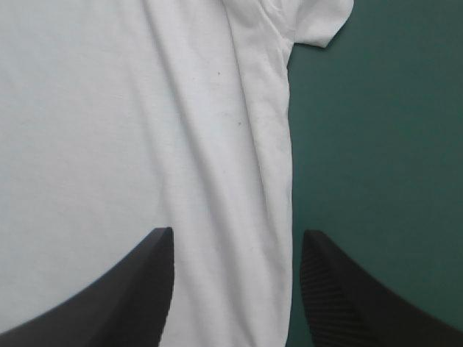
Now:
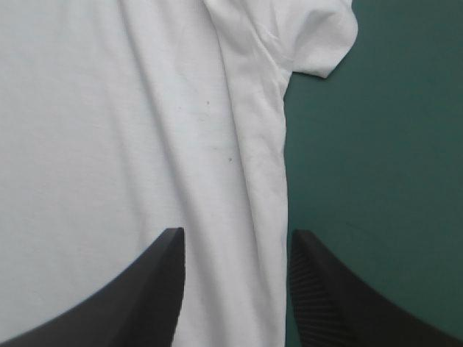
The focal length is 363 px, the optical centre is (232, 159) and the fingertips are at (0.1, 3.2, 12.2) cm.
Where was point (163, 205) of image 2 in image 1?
[180, 166]
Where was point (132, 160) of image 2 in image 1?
[151, 126]
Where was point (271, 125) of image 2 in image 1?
[276, 89]
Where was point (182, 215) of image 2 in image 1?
[198, 173]
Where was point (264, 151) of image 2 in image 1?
[270, 113]
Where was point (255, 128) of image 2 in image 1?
[261, 92]
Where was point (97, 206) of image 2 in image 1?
[122, 168]
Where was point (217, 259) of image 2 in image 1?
[229, 210]
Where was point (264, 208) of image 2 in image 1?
[271, 163]
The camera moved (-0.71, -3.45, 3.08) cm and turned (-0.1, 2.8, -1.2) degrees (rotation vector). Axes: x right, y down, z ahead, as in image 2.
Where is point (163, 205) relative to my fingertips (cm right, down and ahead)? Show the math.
Same point in image 1: (180, 166)
Lens distortion: small
Without the rotation = (180, 166) rotated by (0.1, -2.8, 1.2) degrees = (162, 164)
Disparity in y = 164 - 205 = -41 px
Pixels from centre = 164 - 159 = 5 px
Depth = (focal length · move down - pixels from centre · move ahead) / disparity = (363 · (-3.45) - 5 · 3.08) / (-41) = (-1252.35 - 15.4) / (-41) = -1267.75 / (-41) = 30.9 cm
Right of the camera = (x - centre x) · depth / focal length = (163 - 232) · 30.9 / 363 = -5.9 cm
Down from the camera = (y - centre y) · depth / focal length = (205 - 159) · 30.9 / 363 = 3.9 cm
Offset = (right, down, depth) - fingertips = (-5.9, 3.9, 30.9) - (0.1, 3.2, 12.2) = (-6.0, 0.7, 18.7) cm
Between the fingers? no
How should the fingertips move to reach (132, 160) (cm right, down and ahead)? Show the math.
Same point in image 1: (151, 126)
Lens distortion: small
Without the rotation = (151, 126) rotated by (0.1, -2.8, 1.2) degrees = (133, 123)
Disparity in y = 123 - 160 = -37 px
Pixels from centre = 123 - 159 = -36 px
Depth = (focal length · move down - pixels from centre · move ahead) / disparity = (363 · (-3.45) - (-36) · 3.08) / (-37) = (-1252.35 - (-110.88)) / (-37) = -1141.47 / (-37) = 30.9 cm
Right of the camera = (x - centre x) · depth / focal length = (132 - 232) · 30.9 / 363 = -8.5 cm
Down from the camera = (y - centre y) · depth / focal length = (160 - 159) · 30.9 / 363 = 0.1 cm
Offset = (right, down, depth) - fingertips = (-8.5, 0.1, 30.9) - (0.1, 3.2, 12.2) = (-8.6, -3.1, 18.7) cm
Between the fingers? no
